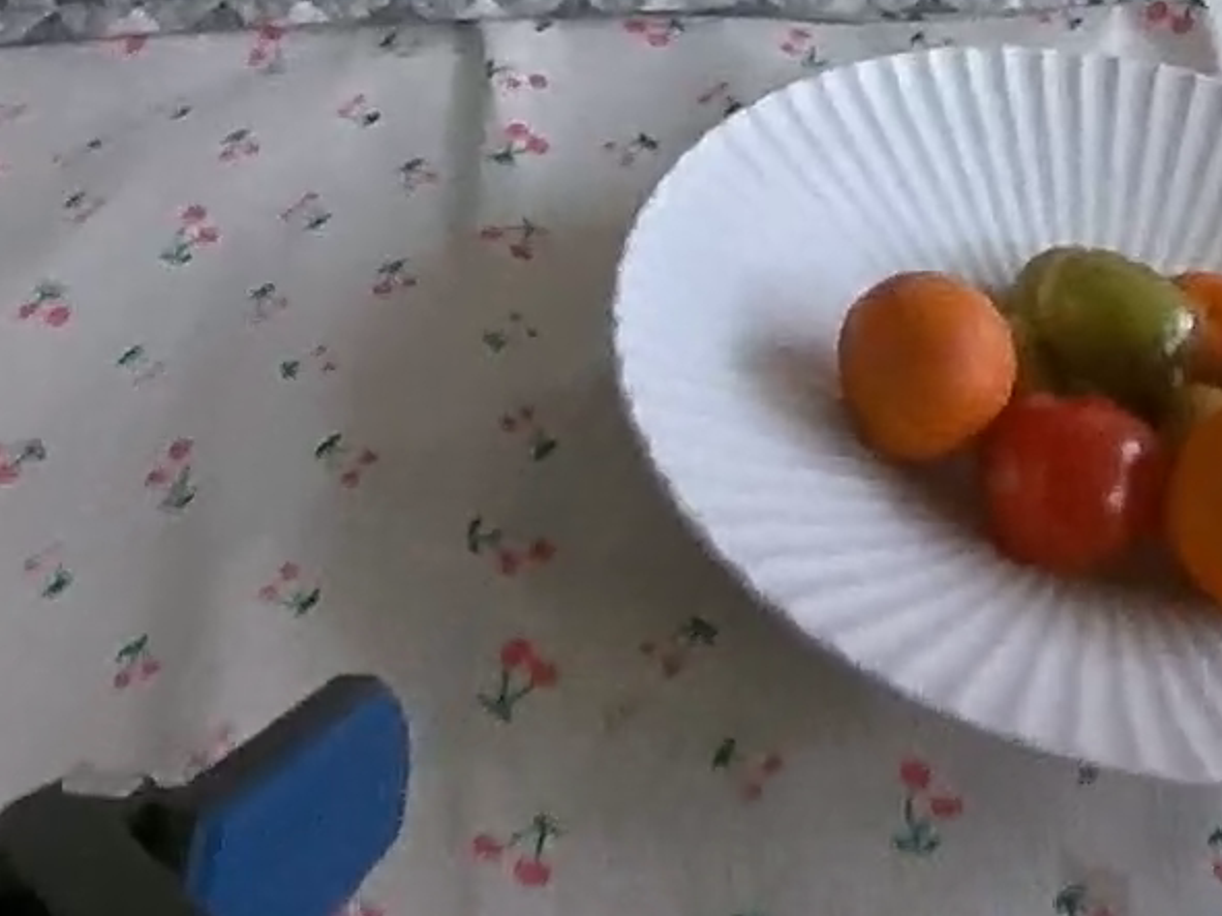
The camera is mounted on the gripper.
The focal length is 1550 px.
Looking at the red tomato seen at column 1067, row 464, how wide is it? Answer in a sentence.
In reality, the red tomato seen at column 1067, row 464 is 3.5 centimeters wide.
